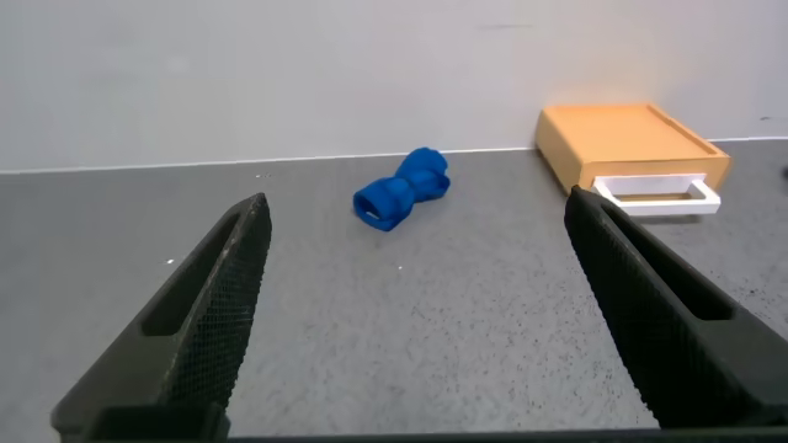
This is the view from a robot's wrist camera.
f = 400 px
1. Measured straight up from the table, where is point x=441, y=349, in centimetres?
It's 0.0 cm up.
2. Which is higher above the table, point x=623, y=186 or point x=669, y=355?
Point x=669, y=355 is higher.
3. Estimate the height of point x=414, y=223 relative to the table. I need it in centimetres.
It's 0.0 cm up.
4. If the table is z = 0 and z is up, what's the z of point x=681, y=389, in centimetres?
It's 27.4 cm up.
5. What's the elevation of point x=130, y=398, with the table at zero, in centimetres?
It's 29.2 cm up.
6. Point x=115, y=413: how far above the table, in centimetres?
It's 29.4 cm up.
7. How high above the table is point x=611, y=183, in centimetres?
Its height is 4.6 cm.
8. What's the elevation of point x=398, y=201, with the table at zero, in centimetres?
Its height is 3.4 cm.
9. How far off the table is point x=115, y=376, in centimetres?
It's 29.2 cm up.
